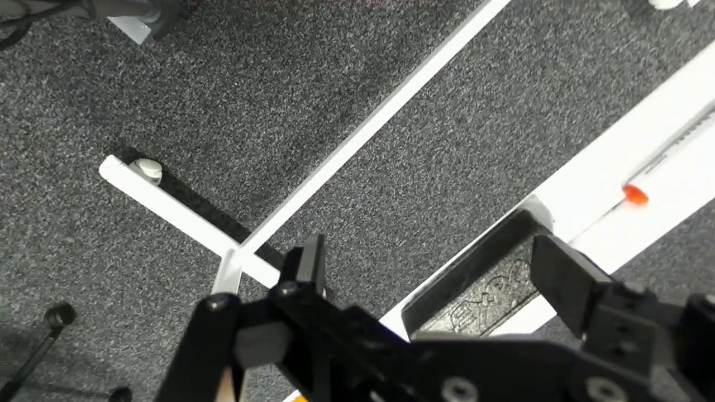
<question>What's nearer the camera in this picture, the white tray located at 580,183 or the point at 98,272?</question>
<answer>The white tray located at 580,183 is closer to the camera.</answer>
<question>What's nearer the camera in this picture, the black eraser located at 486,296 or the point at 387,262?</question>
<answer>The black eraser located at 486,296 is closer to the camera.</answer>
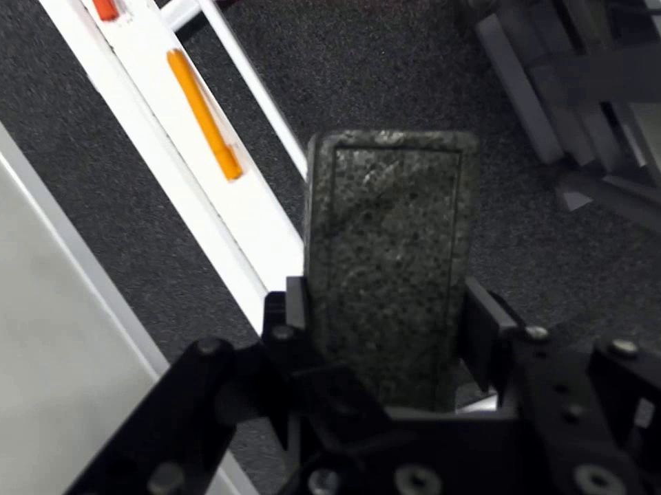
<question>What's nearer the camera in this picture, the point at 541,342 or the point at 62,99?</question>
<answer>The point at 541,342 is closer to the camera.</answer>
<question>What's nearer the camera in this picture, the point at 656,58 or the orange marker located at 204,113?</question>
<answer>The orange marker located at 204,113 is closer to the camera.</answer>
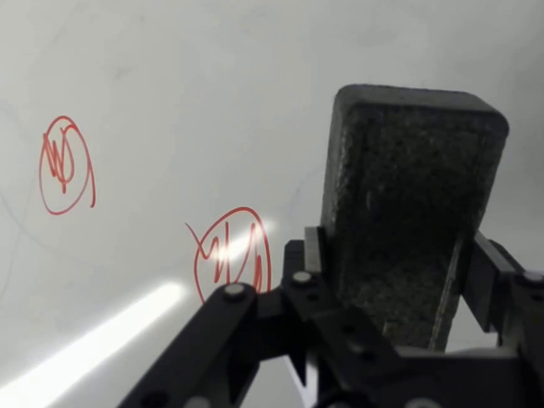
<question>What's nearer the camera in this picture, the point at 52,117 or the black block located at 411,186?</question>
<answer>The black block located at 411,186 is closer to the camera.</answer>
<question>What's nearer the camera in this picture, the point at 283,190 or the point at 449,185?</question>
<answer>The point at 449,185 is closer to the camera.</answer>
